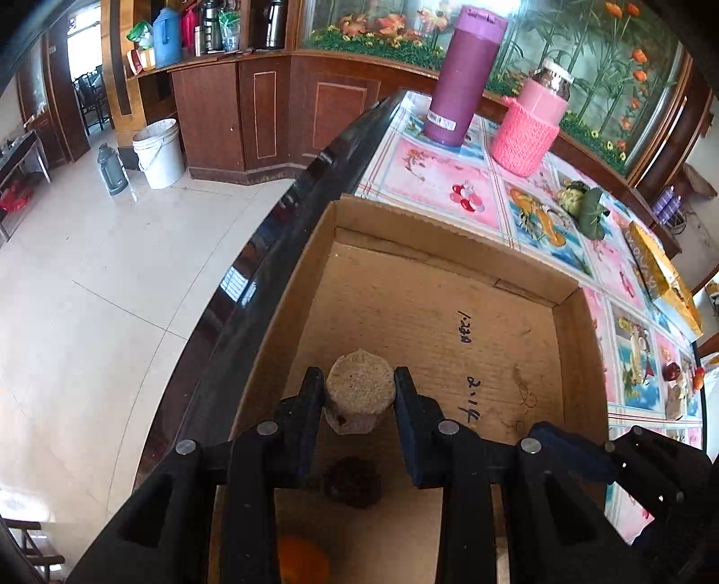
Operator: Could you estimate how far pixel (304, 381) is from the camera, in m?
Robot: 0.107 m
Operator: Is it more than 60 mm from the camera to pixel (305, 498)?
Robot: yes
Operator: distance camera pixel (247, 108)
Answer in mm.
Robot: 977 mm
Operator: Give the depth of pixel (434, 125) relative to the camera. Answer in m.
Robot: 0.316 m
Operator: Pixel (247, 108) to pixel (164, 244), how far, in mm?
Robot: 756 mm
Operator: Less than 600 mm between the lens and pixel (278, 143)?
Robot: no
